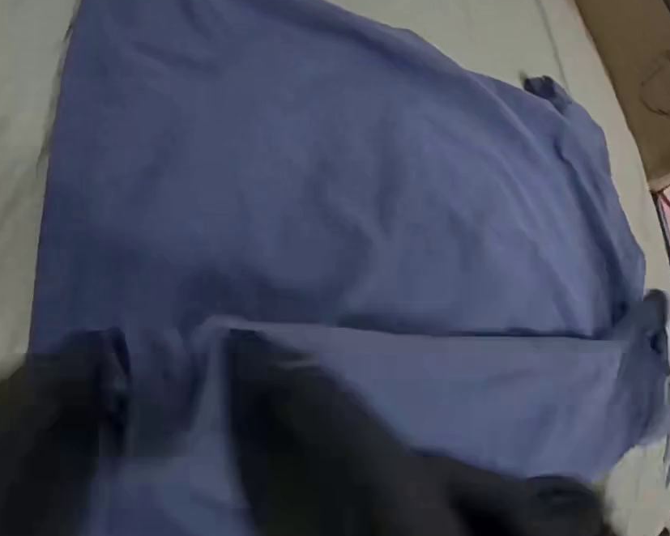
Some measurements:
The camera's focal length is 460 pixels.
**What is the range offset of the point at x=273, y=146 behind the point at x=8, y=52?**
8.1 cm

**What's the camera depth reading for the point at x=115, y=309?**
16.5 cm

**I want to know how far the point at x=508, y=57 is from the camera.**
46.5 cm

